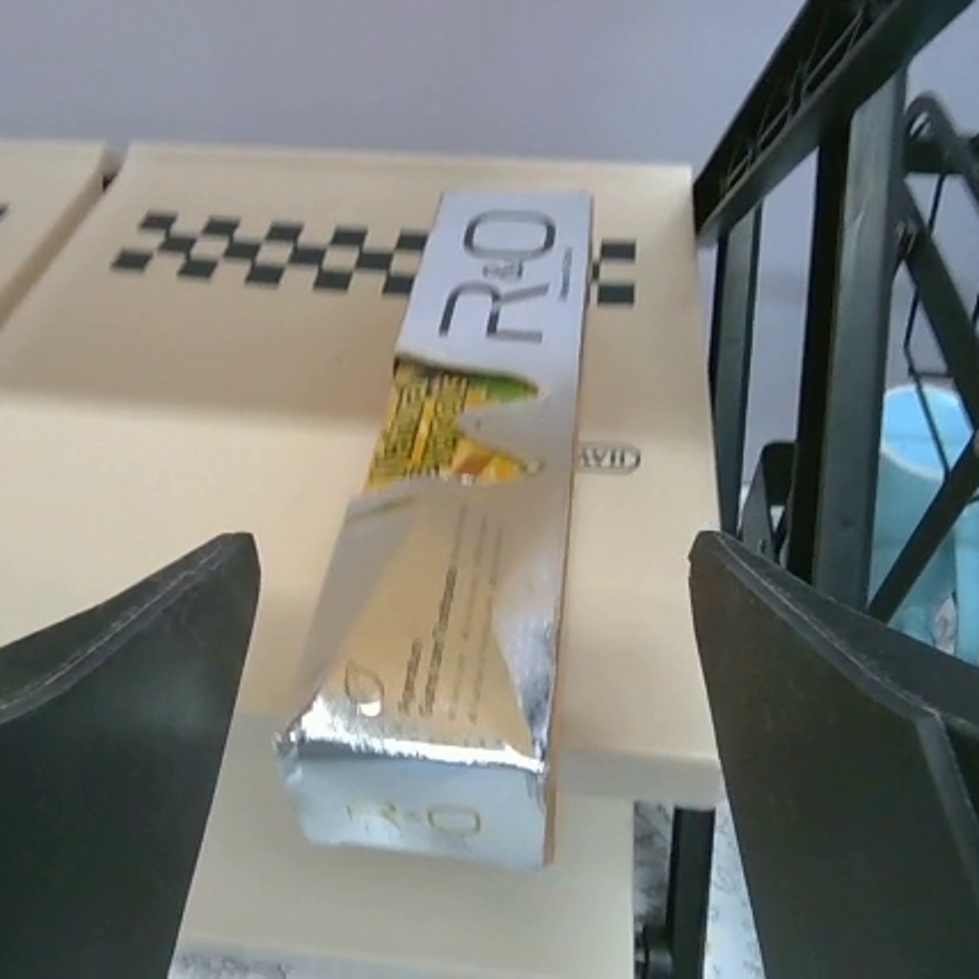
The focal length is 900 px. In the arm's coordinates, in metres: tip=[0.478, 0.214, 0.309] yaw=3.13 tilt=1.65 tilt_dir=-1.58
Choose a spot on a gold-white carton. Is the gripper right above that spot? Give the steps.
Gold-white carton: pixel (419, 744)
Going straight down, the gripper lands at: (475, 624)
Gap right in the image ≈ -0.009 m
Gap up in the image ≈ -0.024 m
Image right, in the arm's axes = (cos(yaw), sin(yaw)) = (cos(3.13), sin(3.13)) = (-1.000, 0.012)
Image up, in the arm's axes = (-sin(yaw), cos(yaw)) = (-0.012, -1.000)
Move = gap right * image right + gap up * image up = -0.009 * (-1.000, 0.012) + (-0.024) * (-0.012, -1.000) = (0.009, 0.024) m
Target = tip + move = (0.478, 0.214) + (0.009, 0.024) = (0.487, 0.238) m
Distance to move = sqrt(0.009^2 + 0.024^2) = 0.026 m
Lined up (within 0.02 m)? 0.026 >= 0.02, so no
